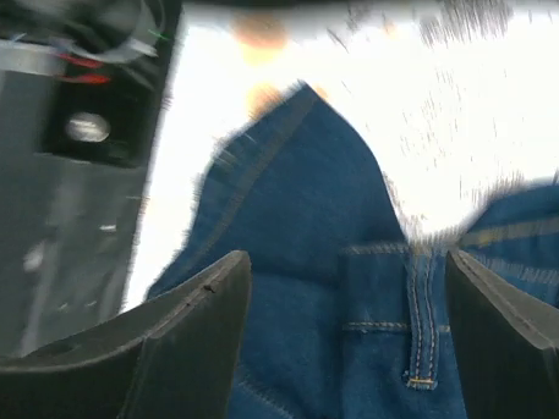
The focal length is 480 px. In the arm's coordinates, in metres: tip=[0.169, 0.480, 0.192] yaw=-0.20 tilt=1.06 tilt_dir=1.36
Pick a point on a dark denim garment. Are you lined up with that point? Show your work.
Dark denim garment: at (346, 397)
Going straight down, the gripper lands at: (347, 274)
Offset right in the image ≈ 0.000 m
Offset up in the image ≈ -0.057 m
Image right, in the arm's axes = (cos(yaw), sin(yaw)) = (cos(-0.20), sin(-0.20)) = (0.980, -0.199)
Image up, in the arm's axes = (-sin(yaw), cos(yaw)) = (0.199, 0.980)
Move = offset right * image right + offset up * image up = 0.000 * (0.980, -0.199) + (-0.057) * (0.199, 0.980) = (-0.011, -0.056) m
Target = tip + move = (0.169, 0.480) + (-0.011, -0.056) = (0.158, 0.424) m
Distance to move = sqrt((-0.011)^2 + (-0.056)^2) = 0.057 m
Lined up (within 0.02 m)? 0.057 >= 0.02, so no
